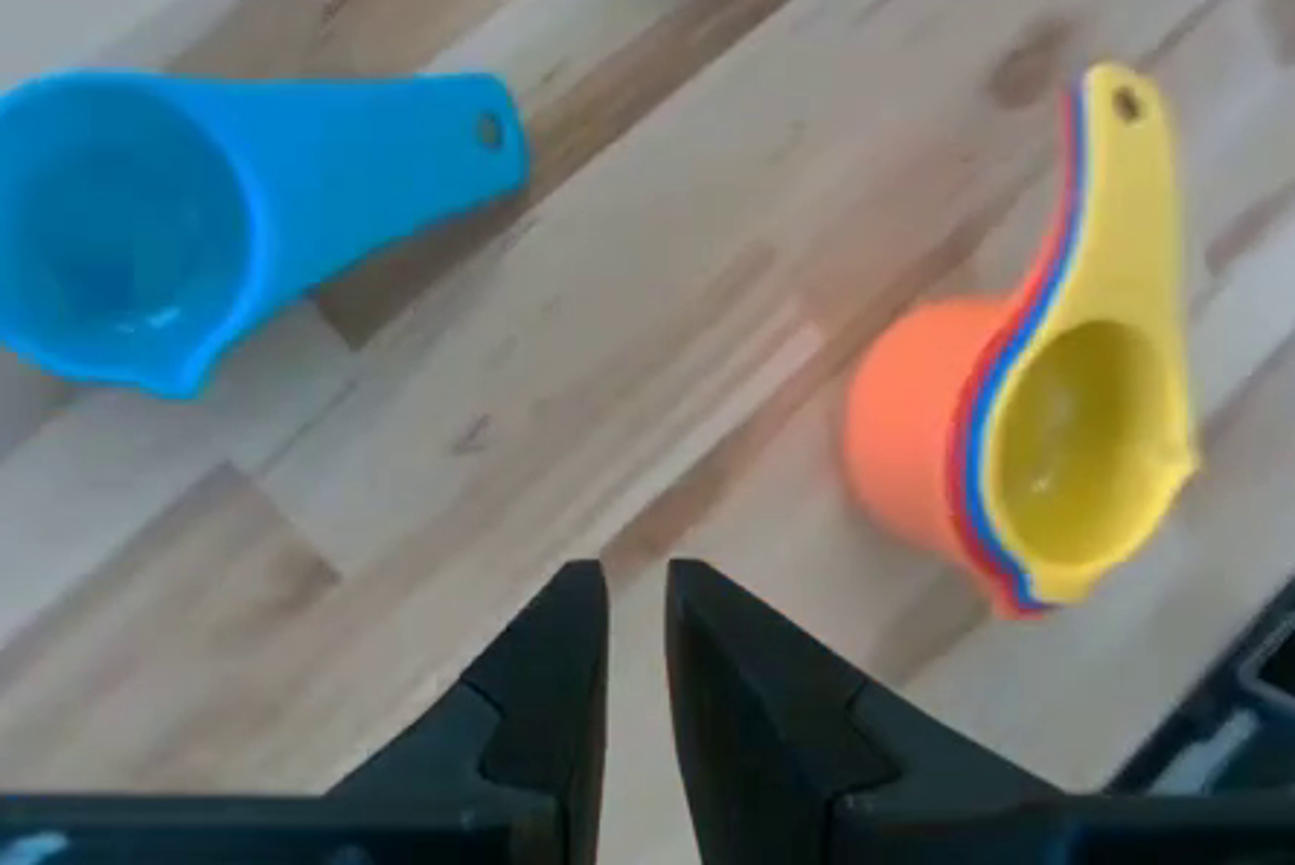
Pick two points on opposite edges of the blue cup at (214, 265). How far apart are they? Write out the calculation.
True span ≈ 5.8 cm
Edge pixels: (213, 365), (216, 83)
Apparent span = √((216 − 213)² + (365 − 83)²) = 282 px
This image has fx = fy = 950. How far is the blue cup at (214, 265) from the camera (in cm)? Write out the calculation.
Depth = focal length × true span / apparent span = 950 × 5.8 / 282 = 19.5 cm
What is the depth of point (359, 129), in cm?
21.2
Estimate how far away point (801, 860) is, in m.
0.065
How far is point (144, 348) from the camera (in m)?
0.203
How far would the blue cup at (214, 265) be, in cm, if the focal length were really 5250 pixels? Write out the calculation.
Depth = focal length × true span / apparent span = 5250 × 5.8 / 282 = 108.0 cm
